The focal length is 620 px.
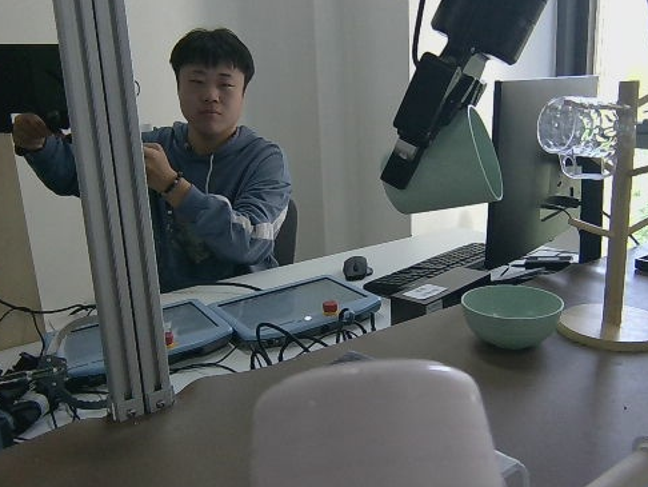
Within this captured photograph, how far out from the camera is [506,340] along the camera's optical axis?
0.798 m

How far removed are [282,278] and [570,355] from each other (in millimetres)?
827

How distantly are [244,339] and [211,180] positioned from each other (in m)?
0.561

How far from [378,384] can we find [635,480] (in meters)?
0.220

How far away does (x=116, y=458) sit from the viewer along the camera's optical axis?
2.031 ft

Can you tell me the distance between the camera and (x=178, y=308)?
49.39 inches

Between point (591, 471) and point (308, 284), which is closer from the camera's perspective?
point (591, 471)

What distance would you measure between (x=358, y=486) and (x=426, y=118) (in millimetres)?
398

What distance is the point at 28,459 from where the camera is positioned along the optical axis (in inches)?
24.63

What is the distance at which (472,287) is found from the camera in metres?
1.206

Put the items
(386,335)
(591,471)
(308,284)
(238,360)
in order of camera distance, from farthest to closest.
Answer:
(308,284) → (238,360) → (386,335) → (591,471)

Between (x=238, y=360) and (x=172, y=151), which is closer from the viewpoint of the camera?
(x=238, y=360)

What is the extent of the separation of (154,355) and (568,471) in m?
0.440

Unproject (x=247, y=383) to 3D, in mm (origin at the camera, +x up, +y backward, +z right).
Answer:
(-171, -760, -93)

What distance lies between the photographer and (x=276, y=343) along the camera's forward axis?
1.106 m

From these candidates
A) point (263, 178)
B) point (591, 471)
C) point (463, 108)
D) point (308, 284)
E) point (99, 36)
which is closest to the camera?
point (463, 108)

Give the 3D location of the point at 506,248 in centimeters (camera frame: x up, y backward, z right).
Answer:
(-1.0, -111.1, 32.9)

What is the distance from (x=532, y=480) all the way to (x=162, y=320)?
16.20 inches

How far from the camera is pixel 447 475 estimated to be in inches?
4.25

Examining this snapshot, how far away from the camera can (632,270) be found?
1114 mm

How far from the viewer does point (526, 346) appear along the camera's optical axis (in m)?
0.804

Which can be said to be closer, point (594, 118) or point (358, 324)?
point (594, 118)

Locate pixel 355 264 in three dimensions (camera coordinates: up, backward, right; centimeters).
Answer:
(-5.1, -148.7, 7.5)
